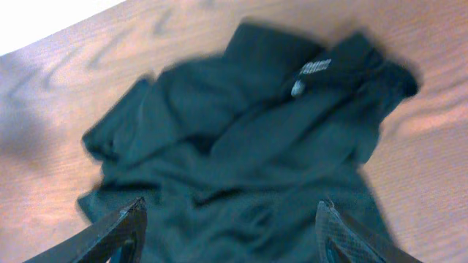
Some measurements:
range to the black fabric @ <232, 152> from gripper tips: 22 cm.
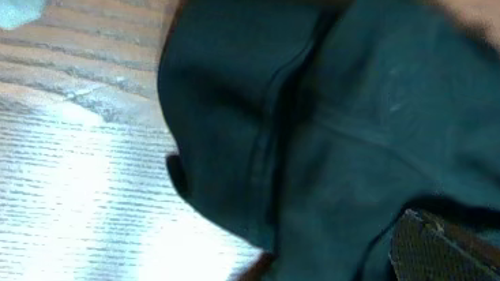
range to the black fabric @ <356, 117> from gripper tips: 14 cm.
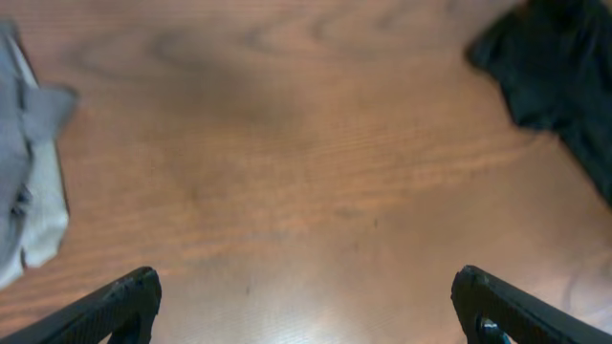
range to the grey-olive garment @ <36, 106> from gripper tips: 34 cm.
